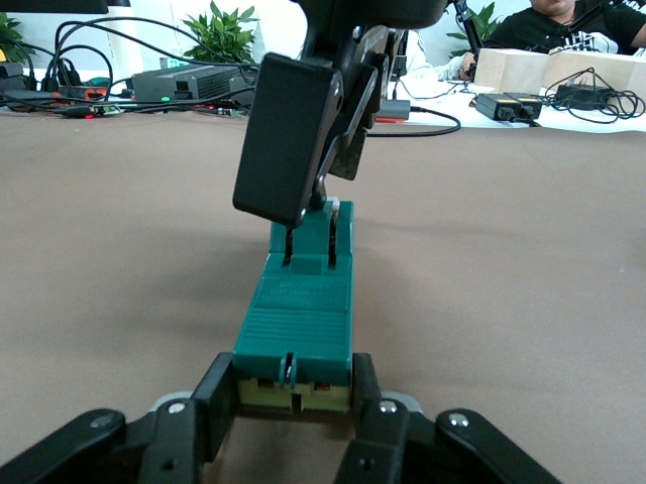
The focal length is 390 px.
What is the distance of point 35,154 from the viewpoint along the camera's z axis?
17.25 inches

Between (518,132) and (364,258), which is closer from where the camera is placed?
(364,258)

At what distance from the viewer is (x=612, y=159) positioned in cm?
45.1

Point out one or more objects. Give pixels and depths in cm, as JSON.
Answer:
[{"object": "load switch", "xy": [301, 308], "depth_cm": 16.2}]

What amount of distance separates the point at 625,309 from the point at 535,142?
0.37 m

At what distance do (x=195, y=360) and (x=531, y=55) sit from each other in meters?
1.01

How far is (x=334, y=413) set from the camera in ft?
0.50

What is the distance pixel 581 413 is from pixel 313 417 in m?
0.10

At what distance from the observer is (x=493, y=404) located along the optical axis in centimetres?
15.5

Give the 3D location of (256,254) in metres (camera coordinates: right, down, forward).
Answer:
(-0.045, 0.005, 0.256)

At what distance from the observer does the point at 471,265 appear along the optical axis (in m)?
0.25

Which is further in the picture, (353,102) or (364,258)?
(364,258)

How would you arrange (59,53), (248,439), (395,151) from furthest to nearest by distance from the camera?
(59,53) > (395,151) > (248,439)

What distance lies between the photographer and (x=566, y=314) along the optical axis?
0.20m

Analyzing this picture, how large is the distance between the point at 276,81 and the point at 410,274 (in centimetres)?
13.7

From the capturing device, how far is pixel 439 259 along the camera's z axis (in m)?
0.25

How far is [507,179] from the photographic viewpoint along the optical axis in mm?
385

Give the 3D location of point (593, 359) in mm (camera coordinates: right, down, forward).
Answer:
(122, 52, 177)
